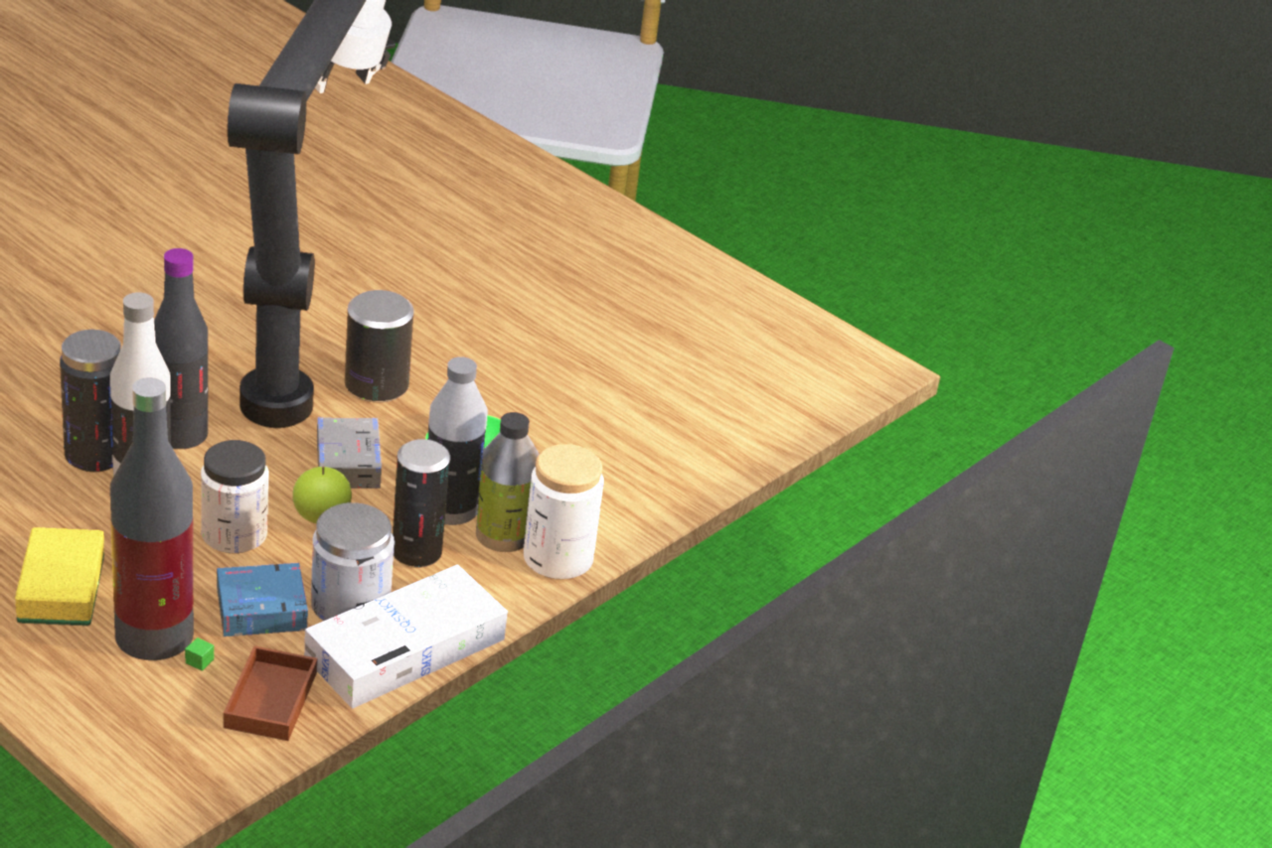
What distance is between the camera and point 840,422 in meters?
2.636

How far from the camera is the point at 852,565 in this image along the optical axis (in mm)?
2131

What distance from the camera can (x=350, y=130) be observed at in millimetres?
3053

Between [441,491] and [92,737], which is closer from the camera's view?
[92,737]

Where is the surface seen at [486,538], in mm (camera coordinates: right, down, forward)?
(-157, 121, 2376)

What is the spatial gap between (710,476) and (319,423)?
43.7 centimetres

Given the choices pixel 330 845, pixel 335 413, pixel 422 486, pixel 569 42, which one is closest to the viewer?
pixel 422 486

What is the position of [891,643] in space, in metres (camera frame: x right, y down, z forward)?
(0.260, 0.224, 2.294)

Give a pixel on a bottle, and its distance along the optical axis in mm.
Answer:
(152, 536), 2098 mm

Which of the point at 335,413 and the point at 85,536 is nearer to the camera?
the point at 85,536

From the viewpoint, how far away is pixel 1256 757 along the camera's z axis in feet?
10.838

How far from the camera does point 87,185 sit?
9.410 feet

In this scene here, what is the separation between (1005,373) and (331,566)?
2079 millimetres

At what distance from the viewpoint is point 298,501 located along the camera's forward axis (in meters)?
2.356

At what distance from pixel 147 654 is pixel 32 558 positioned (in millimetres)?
164

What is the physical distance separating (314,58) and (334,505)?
0.462 metres

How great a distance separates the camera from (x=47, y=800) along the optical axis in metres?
2.974

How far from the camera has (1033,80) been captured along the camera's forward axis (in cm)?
467.0

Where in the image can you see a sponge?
[60, 577]
